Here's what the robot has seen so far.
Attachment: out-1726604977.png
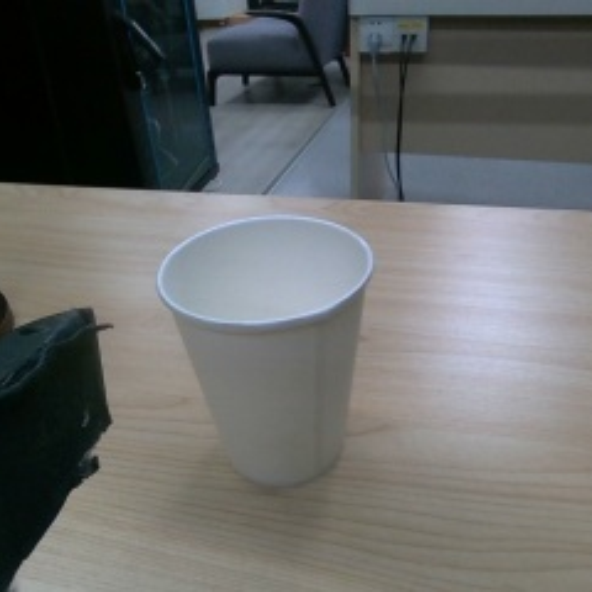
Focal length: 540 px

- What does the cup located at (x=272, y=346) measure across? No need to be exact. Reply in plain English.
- The cup located at (x=272, y=346) has a width of 61 mm.
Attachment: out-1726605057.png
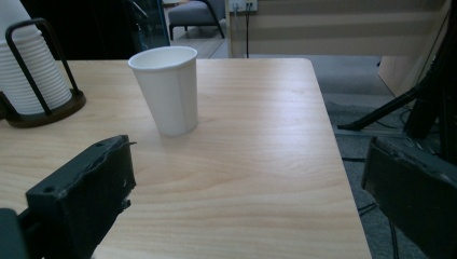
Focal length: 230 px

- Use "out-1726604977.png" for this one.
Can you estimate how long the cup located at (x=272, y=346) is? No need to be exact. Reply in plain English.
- Based on the photo, the length of the cup located at (x=272, y=346) is estimated at 101 mm.
